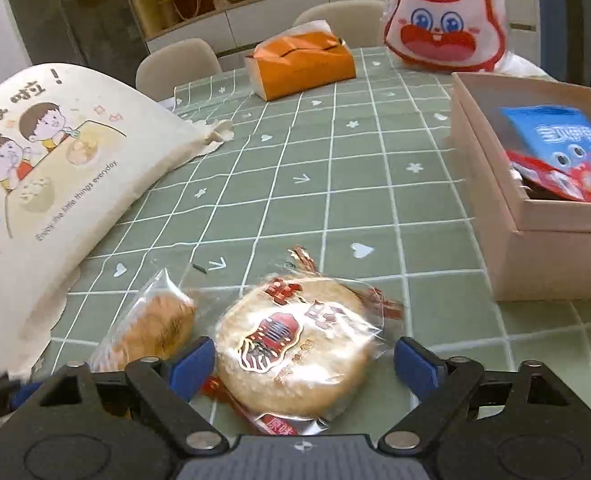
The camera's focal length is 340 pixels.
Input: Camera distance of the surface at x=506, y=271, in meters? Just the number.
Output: 0.144
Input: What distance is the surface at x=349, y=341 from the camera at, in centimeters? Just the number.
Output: 12.7
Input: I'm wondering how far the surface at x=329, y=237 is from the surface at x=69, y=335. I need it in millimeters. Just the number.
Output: 218
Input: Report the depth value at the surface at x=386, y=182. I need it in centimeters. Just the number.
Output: 26.1
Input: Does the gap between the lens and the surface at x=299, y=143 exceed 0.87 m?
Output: No.
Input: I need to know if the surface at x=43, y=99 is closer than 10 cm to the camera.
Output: No.
